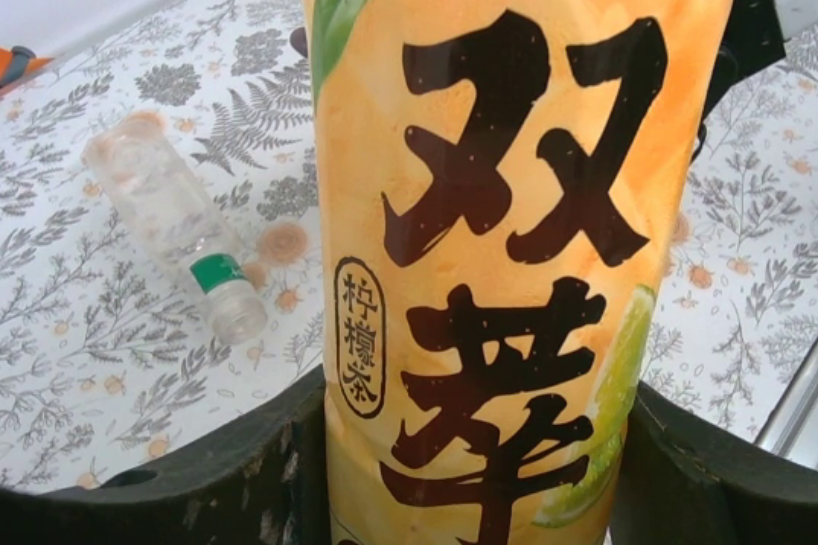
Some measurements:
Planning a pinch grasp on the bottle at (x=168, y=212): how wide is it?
6.6 cm
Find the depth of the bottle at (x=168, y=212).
50.1 cm
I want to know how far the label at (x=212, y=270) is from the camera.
41.9 cm
